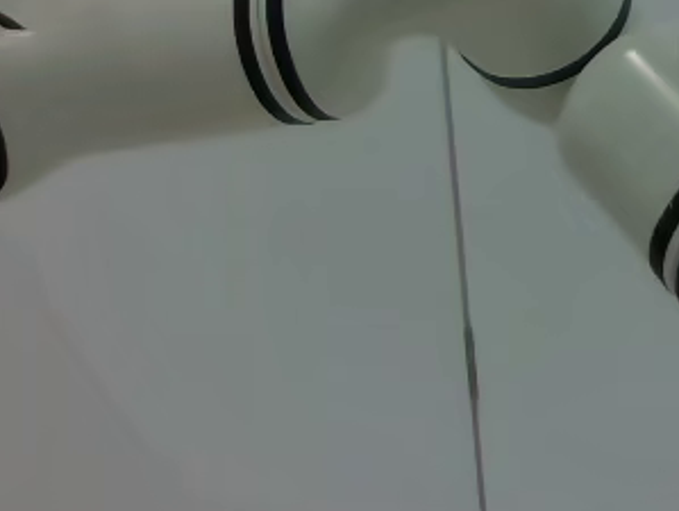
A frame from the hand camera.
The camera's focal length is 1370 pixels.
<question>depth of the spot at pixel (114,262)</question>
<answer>Its depth is about 834 millimetres.</answer>
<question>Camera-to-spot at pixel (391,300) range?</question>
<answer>The spot at pixel (391,300) sits about 857 millimetres away.</answer>
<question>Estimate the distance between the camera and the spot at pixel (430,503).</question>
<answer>Its depth is about 864 millimetres.</answer>
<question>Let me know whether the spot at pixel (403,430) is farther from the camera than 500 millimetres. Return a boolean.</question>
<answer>true</answer>
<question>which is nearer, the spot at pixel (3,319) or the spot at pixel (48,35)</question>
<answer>That would be the spot at pixel (48,35).</answer>
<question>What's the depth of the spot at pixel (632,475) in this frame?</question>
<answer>Looks like 879 millimetres.</answer>
